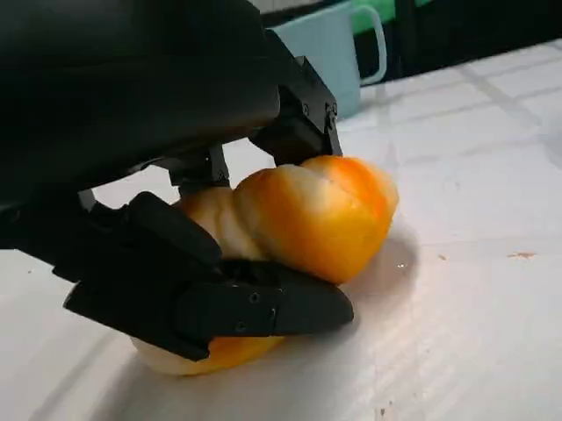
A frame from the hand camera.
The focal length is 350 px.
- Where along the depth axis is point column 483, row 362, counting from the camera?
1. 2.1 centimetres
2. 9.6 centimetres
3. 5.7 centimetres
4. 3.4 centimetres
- 2
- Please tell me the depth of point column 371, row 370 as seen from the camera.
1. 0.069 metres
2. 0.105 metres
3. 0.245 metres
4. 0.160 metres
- 2
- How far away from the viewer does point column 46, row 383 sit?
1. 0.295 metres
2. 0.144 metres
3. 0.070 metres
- 2
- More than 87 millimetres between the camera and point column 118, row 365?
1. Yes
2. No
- 1
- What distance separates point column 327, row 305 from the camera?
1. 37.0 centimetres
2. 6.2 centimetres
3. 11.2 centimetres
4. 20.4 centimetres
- 3
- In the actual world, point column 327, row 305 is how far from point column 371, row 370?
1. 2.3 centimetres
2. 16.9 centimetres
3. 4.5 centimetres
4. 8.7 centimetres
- 1
